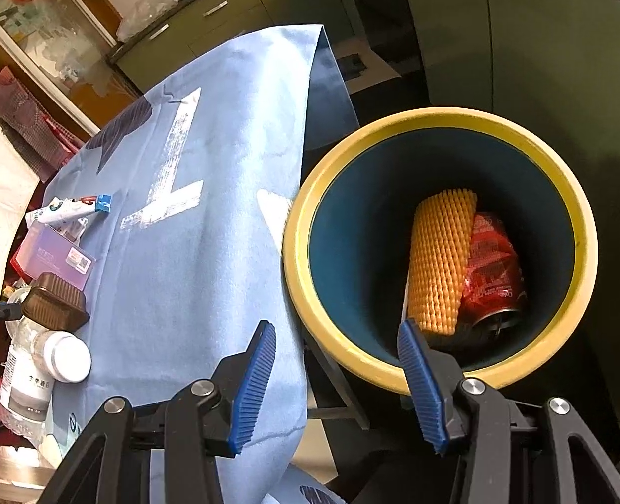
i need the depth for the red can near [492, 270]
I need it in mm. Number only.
241

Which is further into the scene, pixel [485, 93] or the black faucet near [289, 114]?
Not in this picture

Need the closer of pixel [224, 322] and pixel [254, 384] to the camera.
pixel [254, 384]

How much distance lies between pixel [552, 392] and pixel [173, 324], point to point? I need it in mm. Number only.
830

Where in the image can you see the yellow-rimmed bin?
[440, 121]

